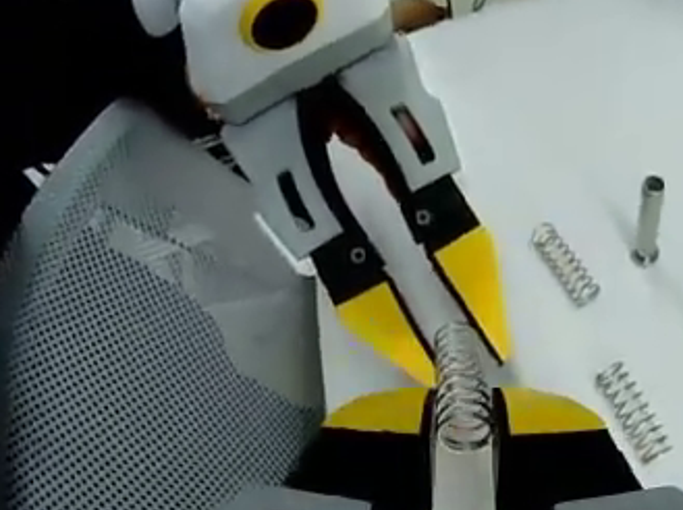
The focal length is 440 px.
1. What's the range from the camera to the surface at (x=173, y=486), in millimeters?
Estimated at 184 millimeters.
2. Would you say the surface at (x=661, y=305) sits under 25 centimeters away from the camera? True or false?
True.
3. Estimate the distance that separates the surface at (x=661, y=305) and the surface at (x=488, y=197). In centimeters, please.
Straight line: 13.7 centimeters.
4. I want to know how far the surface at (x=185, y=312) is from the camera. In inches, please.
Looks like 9.8 inches.
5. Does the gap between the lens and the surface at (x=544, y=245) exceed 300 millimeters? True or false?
False.
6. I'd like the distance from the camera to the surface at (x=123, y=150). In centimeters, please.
It's roughly 24.7 centimeters from the lens.
